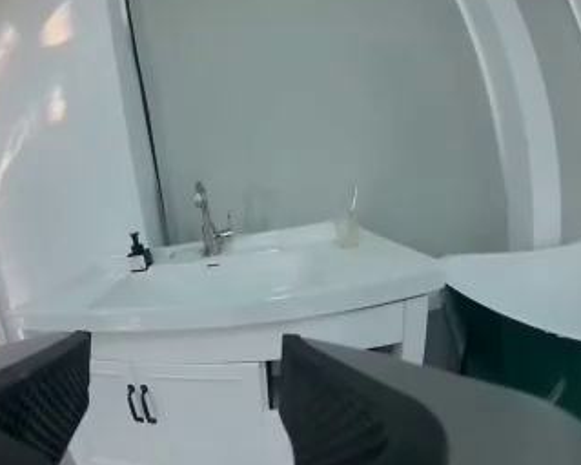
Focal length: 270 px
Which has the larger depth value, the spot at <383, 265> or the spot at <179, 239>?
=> spot at <179, 239>
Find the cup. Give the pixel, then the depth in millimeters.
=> <346, 232>, 849 mm
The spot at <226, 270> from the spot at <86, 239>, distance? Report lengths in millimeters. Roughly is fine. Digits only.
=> 628
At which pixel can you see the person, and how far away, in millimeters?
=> no person visible
